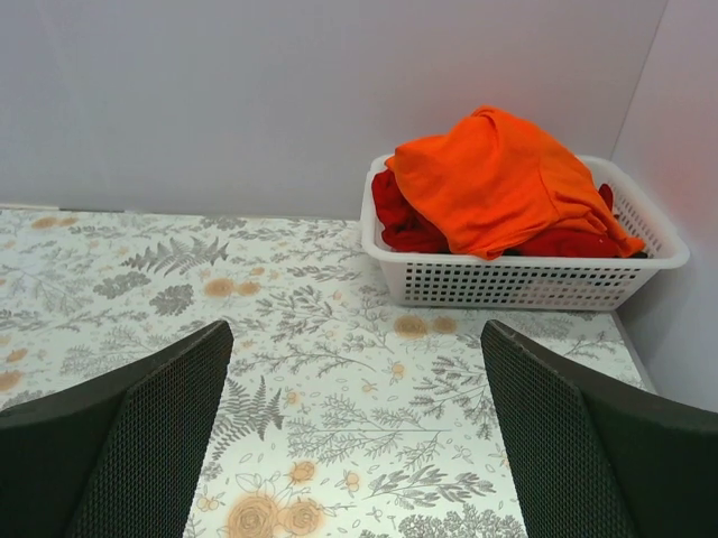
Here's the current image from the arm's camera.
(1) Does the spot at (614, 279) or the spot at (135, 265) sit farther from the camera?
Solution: The spot at (135, 265).
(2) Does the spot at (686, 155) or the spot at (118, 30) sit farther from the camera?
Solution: The spot at (118, 30).
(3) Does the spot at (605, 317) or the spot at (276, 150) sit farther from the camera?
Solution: The spot at (276, 150).
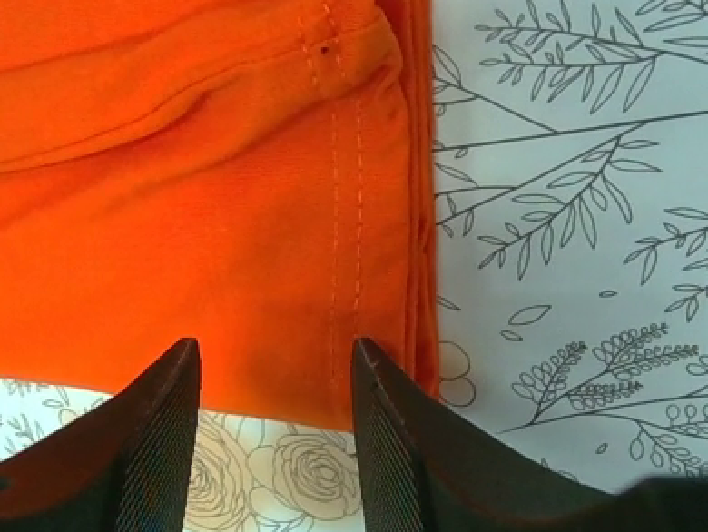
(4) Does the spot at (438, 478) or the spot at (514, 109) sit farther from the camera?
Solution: The spot at (514, 109).
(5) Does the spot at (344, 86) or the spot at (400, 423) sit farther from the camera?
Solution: The spot at (344, 86).
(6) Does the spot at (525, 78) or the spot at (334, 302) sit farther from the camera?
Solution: The spot at (334, 302).
